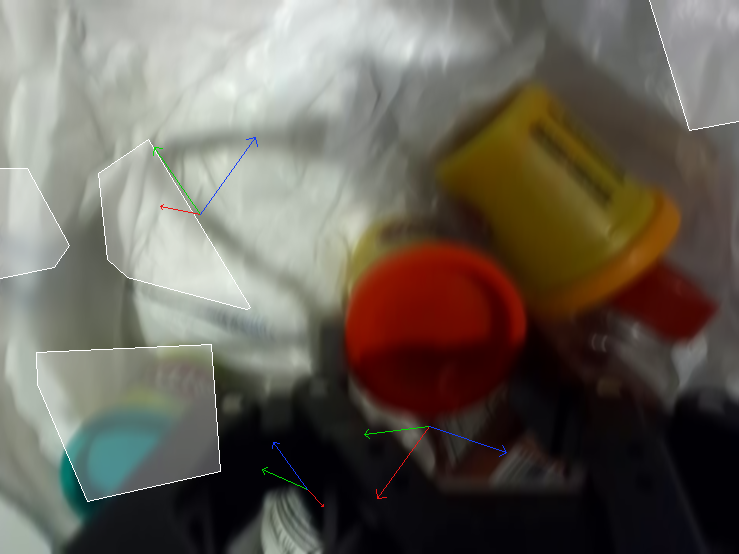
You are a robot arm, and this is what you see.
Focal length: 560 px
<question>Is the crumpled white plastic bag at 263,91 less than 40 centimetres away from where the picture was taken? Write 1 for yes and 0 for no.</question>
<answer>1</answer>
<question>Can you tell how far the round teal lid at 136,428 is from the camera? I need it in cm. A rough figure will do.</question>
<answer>17 centimetres</answer>
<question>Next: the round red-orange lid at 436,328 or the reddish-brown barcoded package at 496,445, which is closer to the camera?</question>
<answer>the round red-orange lid</answer>
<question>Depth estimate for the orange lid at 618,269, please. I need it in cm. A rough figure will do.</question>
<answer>16 centimetres</answer>
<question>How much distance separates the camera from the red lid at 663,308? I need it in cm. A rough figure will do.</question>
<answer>17 centimetres</answer>
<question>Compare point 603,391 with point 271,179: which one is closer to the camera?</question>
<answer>point 603,391</answer>
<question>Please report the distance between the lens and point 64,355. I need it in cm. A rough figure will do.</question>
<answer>17 centimetres</answer>
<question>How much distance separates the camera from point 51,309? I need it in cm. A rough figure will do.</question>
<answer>16 centimetres</answer>
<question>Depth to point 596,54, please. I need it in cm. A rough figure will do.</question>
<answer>15 centimetres</answer>
